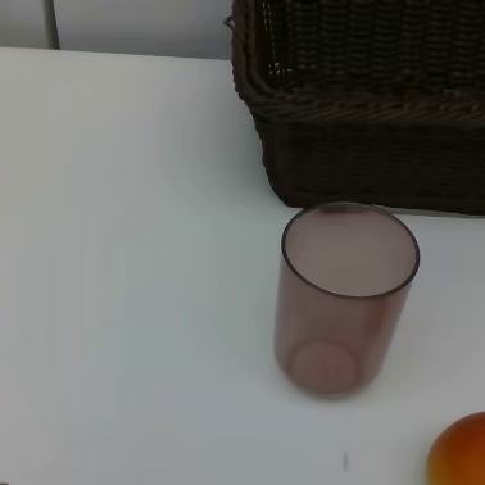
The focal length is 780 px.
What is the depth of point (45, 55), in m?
0.675
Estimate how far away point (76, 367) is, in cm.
46.5
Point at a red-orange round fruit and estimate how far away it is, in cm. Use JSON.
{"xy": [480, 458], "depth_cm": 38.8}
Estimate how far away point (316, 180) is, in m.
0.528
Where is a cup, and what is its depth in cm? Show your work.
Location: (348, 253)
Endpoints: (340, 394), (353, 204)
Span in the image = sqrt((353 - 340)^2 + (394 - 204)^2) = 190 px
Real span ≈ 10.7 cm
Distance from the camera = focal length * real span / span in the image = 780 * 10.7 / 190 = 43.9 cm
